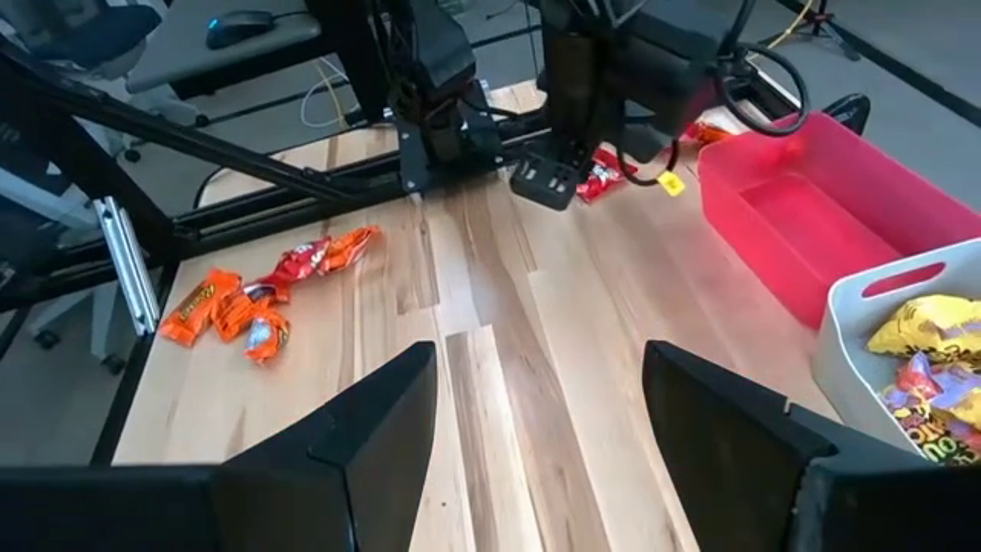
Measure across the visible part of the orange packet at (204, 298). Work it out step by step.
Physical size ≈ 8.8 cm
Edge pixels: (171, 340), (226, 272)
Apparent size = sqrt((226 - 171)^2 + (340 - 272)^2) = 87 px
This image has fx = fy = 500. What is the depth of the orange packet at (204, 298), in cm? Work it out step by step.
Distance from the camera = focal length * physical size / apparent size = 500 * 8.8 / 87 = 50.6 cm
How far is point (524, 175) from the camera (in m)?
0.432
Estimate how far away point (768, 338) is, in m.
0.394
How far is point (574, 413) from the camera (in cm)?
38.5
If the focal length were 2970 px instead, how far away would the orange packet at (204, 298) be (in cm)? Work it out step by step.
Distance from the camera = focal length * physical size / apparent size = 2970 * 8.8 / 87 = 300.4 cm
